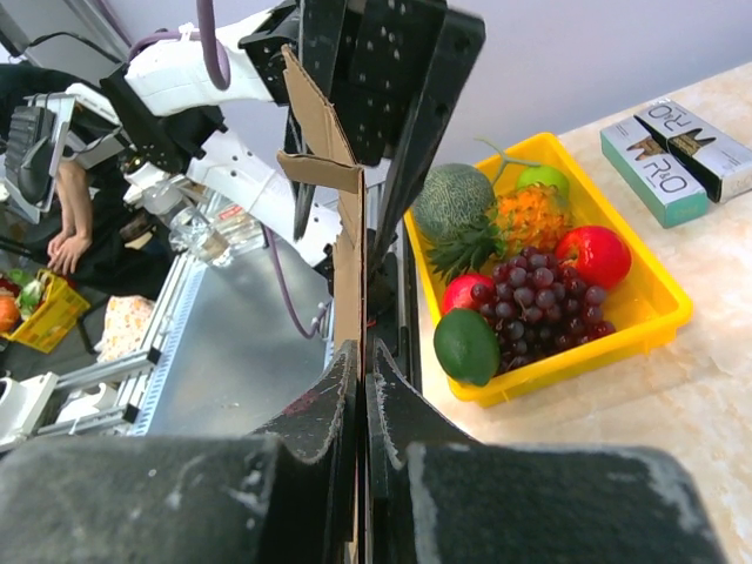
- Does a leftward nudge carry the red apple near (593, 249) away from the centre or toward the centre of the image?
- toward the centre
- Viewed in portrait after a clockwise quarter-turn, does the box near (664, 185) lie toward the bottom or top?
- bottom
